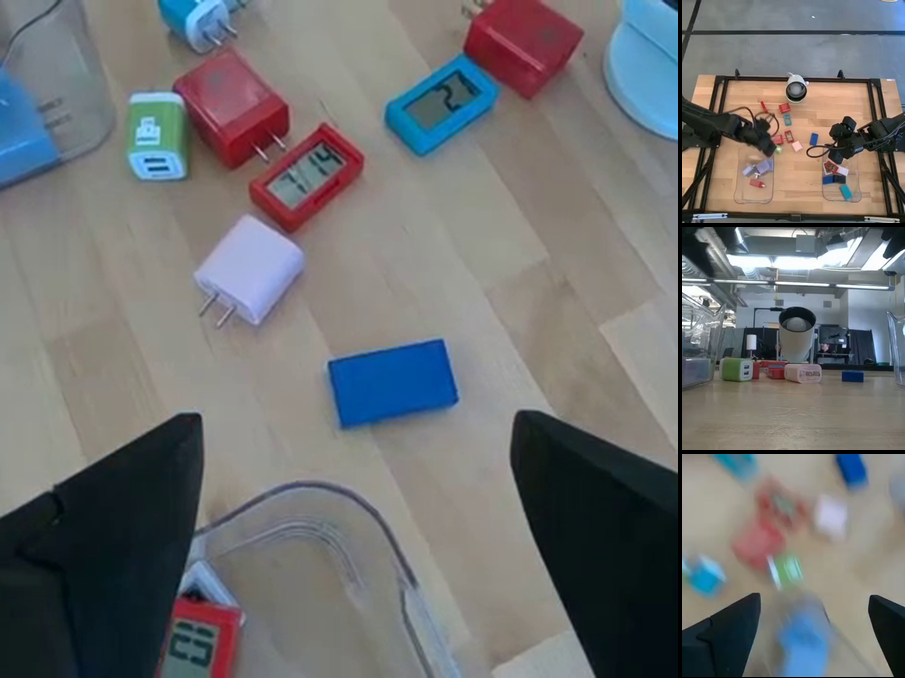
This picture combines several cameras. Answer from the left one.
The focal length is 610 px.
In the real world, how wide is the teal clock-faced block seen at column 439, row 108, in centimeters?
That'd be about 3.9 cm.
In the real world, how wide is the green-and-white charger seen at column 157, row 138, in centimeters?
That'd be about 3.1 cm.
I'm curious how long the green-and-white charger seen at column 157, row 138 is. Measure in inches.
Somewhere around 1.9 in.
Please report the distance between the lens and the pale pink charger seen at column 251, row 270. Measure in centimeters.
The camera is 32.4 cm from the pale pink charger seen at column 251, row 270.
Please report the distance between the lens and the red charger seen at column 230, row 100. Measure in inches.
Around 14.0 in.
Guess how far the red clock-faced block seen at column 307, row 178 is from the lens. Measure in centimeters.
It's about 35.7 cm away.
